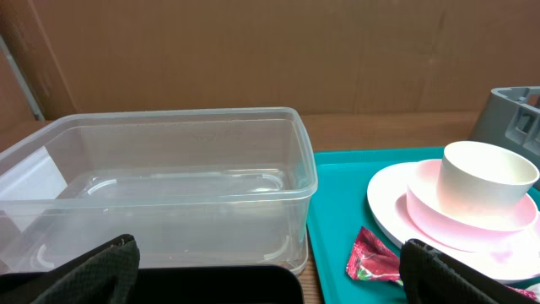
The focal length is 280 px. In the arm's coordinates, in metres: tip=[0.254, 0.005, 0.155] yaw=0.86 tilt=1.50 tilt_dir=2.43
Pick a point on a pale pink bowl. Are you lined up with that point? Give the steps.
Pale pink bowl: pixel (471, 233)
Where the gripper would land if lowered vertically: below the image
Offset right in the image ≈ 0.190 m
Offset up in the image ≈ 0.118 m
Image right, in the arm's axes = (cos(yaw), sin(yaw)) = (cos(0.86), sin(0.86)) = (0.652, 0.758)
Image up, in the arm's axes = (-sin(yaw), cos(yaw)) = (-0.758, 0.652)
Move = offset right × image right + offset up × image up = 0.190 × (0.652, 0.758) + 0.118 × (-0.758, 0.652) = (0.034, 0.221) m
Goal = tip + move = (0.254, 0.005) + (0.034, 0.221) = (0.288, 0.226) m
Length of the move = √(0.034² + 0.221²) = 0.224 m
Lined up (within 0.02 m)? 0.224 ≥ 0.02, so no
